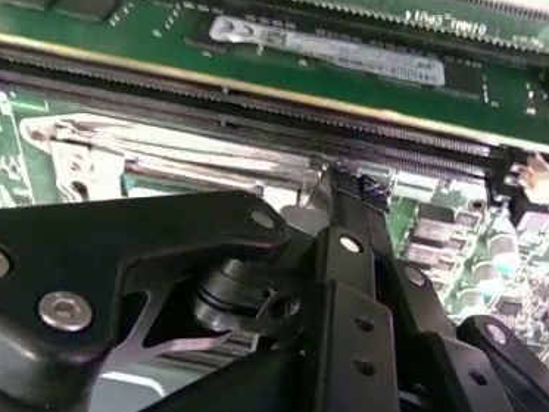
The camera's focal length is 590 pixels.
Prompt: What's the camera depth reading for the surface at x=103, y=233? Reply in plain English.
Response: 8.8 cm, roughly.

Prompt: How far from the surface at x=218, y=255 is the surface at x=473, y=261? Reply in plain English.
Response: I get 10.4 cm.

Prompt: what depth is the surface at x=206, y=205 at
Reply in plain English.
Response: The camera is 10.7 cm from the surface at x=206, y=205.

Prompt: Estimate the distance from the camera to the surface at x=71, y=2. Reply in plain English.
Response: I'd estimate 12.1 cm.

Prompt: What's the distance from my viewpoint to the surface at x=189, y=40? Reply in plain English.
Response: 11.5 cm or so.

